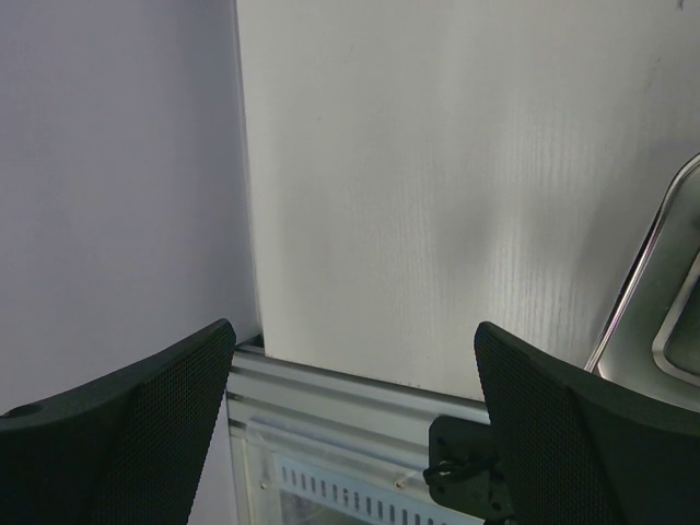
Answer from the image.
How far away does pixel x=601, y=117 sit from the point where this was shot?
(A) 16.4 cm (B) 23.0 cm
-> (B) 23.0 cm
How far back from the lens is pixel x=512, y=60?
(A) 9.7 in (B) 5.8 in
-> (A) 9.7 in
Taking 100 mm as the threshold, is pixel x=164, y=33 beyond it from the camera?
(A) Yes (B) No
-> (A) Yes
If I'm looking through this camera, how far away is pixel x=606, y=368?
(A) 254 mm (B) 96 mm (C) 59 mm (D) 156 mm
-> (A) 254 mm
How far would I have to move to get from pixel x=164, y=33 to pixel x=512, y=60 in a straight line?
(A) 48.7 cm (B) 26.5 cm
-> (B) 26.5 cm
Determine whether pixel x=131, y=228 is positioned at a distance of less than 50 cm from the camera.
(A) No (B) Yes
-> (B) Yes
